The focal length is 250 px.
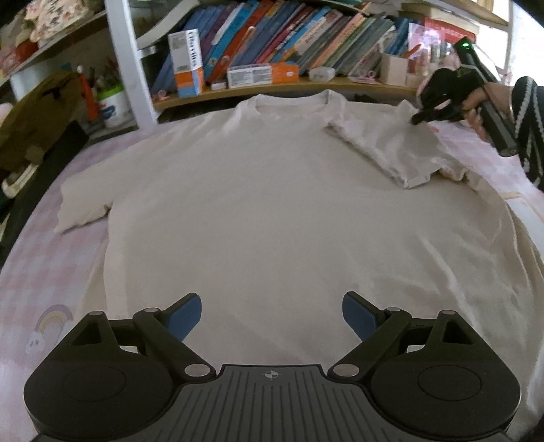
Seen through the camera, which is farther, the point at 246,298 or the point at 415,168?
the point at 415,168

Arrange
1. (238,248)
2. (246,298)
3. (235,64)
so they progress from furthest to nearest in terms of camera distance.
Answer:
(235,64), (238,248), (246,298)

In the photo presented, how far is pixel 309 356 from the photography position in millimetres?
153

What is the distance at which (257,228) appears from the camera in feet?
0.765

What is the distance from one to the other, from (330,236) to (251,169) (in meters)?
0.136

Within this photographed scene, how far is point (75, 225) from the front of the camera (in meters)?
0.262

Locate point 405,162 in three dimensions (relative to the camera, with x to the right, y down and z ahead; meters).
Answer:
(0.176, -0.096, 0.296)

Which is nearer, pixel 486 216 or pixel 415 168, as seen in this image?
pixel 486 216

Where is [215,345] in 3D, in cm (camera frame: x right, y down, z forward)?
(-4.0, 7.7, 16.1)

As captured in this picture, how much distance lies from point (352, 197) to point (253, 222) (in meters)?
0.106

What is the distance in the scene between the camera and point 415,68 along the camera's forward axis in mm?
445

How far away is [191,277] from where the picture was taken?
0.658ft

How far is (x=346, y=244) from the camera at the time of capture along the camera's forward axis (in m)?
0.214

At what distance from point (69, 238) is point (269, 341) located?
10.86 inches

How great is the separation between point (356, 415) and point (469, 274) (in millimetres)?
210

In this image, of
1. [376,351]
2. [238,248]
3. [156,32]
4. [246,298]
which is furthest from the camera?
[156,32]

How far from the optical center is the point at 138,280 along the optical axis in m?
0.200

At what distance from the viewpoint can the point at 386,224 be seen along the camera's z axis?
0.743 feet

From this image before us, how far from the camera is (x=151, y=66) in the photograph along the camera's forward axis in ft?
1.419

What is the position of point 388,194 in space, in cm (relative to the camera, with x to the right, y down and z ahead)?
(12.6, -4.2, 25.6)

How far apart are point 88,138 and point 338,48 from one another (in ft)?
2.085

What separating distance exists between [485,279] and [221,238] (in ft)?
0.832
